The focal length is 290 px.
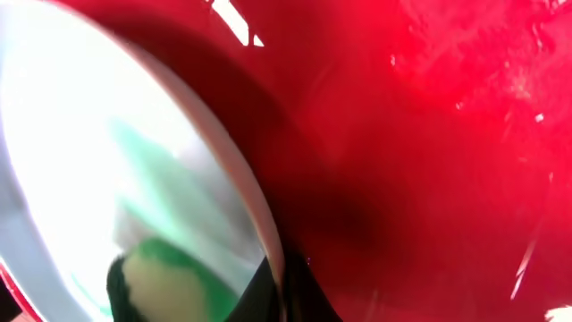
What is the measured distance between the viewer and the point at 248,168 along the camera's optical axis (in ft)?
0.298

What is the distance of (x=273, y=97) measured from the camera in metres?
0.081

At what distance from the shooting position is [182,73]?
9.2cm

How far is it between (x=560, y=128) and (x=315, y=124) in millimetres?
51

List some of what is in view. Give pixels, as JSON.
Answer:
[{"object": "sponge", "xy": [165, 286]}]

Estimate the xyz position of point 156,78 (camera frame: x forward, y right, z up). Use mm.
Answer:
(91, -40, 26)

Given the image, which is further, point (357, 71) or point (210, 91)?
point (210, 91)

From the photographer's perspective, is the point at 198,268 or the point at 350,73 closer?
the point at 350,73

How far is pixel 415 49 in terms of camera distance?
63mm

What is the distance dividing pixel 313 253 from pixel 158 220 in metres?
0.060

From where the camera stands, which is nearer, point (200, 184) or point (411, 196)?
point (411, 196)

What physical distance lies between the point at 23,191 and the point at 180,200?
4.04 inches

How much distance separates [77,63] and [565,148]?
5.50 inches

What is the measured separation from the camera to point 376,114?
2.79 inches

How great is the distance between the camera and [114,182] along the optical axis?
11.4 centimetres

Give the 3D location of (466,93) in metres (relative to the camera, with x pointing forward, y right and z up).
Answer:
(0.061, 0.039, 0.014)

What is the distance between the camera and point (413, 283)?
0.265ft

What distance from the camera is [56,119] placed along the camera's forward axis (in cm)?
11.6
